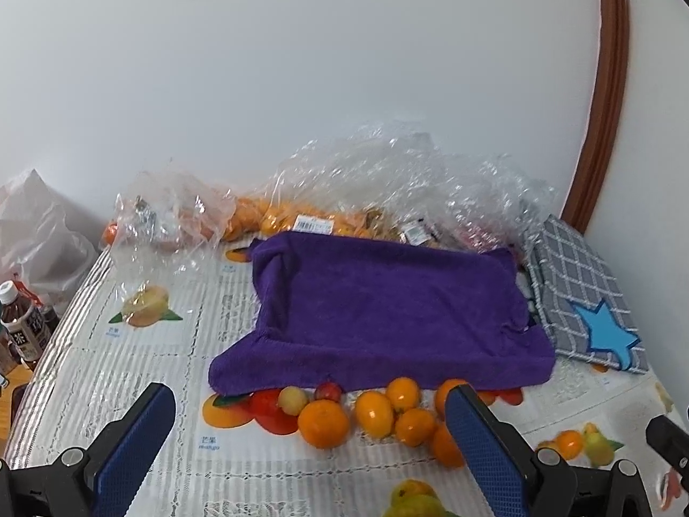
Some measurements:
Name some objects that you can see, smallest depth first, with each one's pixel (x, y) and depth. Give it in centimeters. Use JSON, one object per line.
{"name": "orange fruit", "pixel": [569, 443], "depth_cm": 22.0}
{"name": "orange fruit", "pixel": [441, 444], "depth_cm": 22.9}
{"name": "orange fruit", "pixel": [324, 424], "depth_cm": 23.8}
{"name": "orange fruit", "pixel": [415, 426], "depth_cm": 24.1}
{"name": "orange fruit", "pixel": [373, 412], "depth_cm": 25.2}
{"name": "orange fruit", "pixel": [403, 392], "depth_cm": 26.7}
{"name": "orange fruit", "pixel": [441, 392], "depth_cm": 27.1}
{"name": "purple towel", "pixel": [355, 314], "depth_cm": 37.0}
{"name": "clear plastic bag", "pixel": [166, 222], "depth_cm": 38.6}
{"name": "gray checkered cloth", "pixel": [563, 270], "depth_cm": 43.8}
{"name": "clear plastic bag", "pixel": [392, 182], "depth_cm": 50.1}

